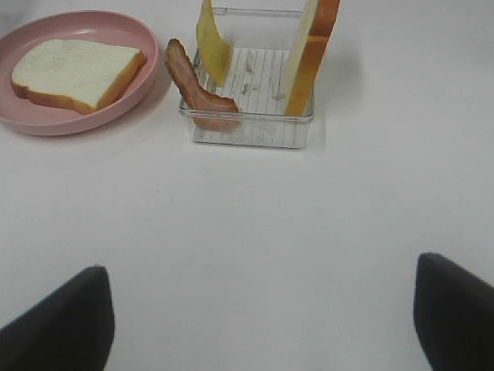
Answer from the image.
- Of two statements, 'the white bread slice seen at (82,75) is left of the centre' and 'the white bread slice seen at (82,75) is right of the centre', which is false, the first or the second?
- the second
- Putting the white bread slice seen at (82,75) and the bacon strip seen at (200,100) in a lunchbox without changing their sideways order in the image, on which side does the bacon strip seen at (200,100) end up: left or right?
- right
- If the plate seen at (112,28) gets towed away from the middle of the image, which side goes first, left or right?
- left
